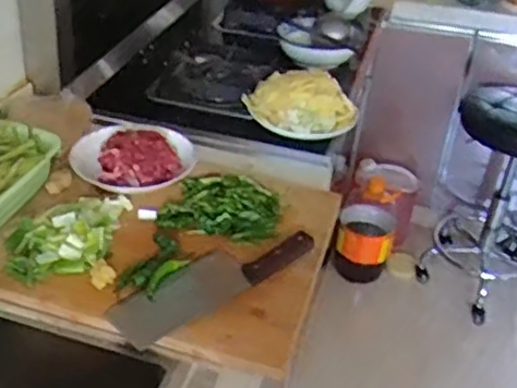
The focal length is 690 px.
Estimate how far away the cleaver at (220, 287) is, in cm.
91.3
